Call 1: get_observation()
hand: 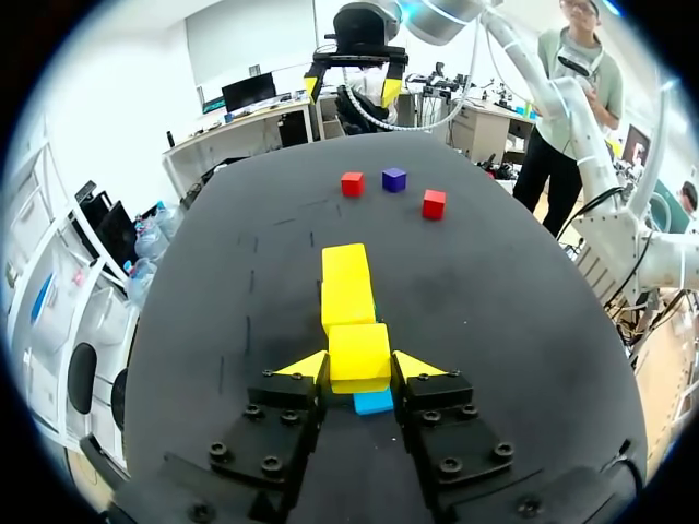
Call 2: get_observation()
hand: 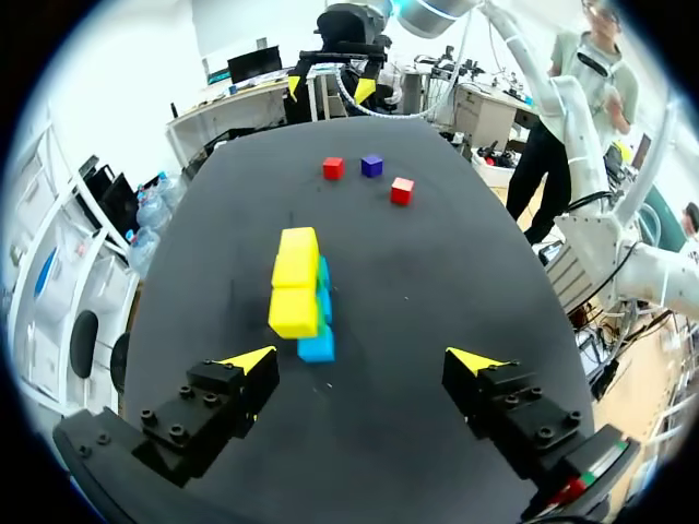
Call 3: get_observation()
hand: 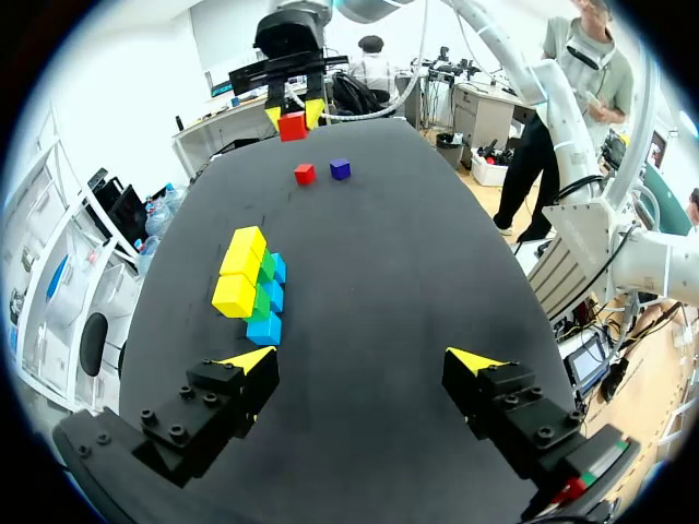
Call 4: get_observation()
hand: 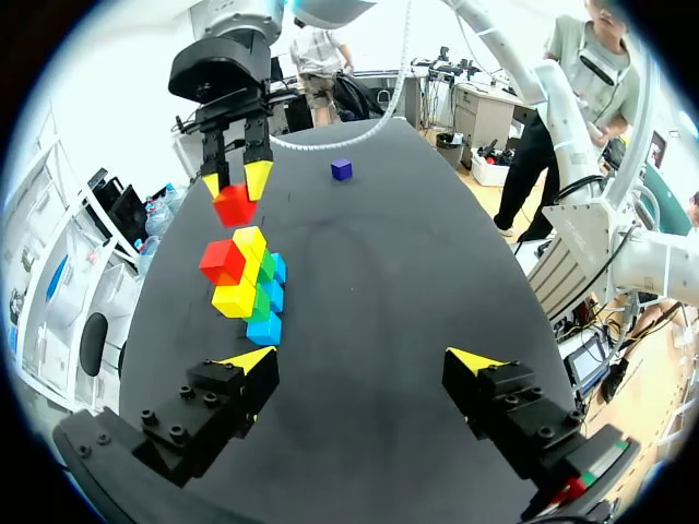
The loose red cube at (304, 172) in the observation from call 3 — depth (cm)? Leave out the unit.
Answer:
41.3
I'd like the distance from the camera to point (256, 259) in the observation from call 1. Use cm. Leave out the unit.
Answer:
29.2
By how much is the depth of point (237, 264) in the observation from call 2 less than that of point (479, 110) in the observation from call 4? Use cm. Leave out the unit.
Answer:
102.4
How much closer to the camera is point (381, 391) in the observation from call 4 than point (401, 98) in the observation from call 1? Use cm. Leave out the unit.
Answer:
194.7
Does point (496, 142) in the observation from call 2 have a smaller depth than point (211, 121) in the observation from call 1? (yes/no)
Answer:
yes
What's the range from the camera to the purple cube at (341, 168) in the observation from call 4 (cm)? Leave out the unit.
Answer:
41.1
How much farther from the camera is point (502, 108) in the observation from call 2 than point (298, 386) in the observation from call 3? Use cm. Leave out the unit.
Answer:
107.7
